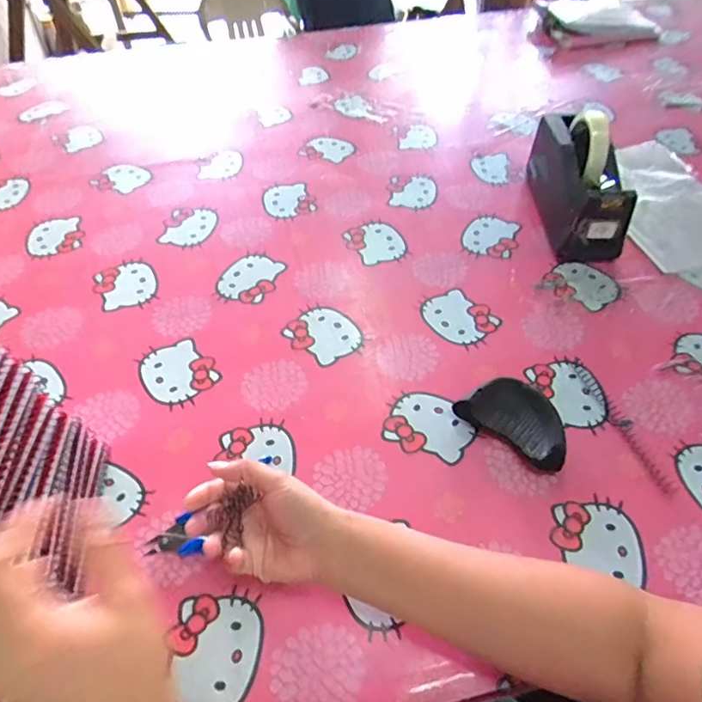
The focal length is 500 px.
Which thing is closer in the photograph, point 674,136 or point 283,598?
point 283,598

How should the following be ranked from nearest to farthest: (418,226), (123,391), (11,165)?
(123,391)
(418,226)
(11,165)

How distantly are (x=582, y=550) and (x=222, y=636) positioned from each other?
11.76 inches

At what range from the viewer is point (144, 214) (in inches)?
27.40

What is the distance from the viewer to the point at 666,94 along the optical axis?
0.89m

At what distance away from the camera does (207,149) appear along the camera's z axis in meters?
0.80

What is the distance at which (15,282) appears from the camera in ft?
2.03

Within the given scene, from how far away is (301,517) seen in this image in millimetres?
360

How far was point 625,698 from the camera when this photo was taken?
11.97 inches

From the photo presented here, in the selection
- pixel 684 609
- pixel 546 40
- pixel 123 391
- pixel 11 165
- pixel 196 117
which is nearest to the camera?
pixel 684 609

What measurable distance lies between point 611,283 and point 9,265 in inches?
29.70

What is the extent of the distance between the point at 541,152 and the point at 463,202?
4.74 inches

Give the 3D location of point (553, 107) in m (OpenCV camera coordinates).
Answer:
(0.348, -0.417, 0.850)

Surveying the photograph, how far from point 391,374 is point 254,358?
0.490 feet

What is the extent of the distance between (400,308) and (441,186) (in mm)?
250

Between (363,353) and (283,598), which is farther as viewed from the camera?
(363,353)

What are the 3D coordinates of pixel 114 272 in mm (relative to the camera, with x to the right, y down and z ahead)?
(-296, -98, 622)

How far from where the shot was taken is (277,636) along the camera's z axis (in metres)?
0.38

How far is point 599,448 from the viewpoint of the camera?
469 mm

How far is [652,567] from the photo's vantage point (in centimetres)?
40.8

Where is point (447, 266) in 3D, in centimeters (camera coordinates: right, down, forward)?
(12.1, -10.6, 62.5)

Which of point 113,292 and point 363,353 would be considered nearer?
point 363,353

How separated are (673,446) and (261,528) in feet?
1.26
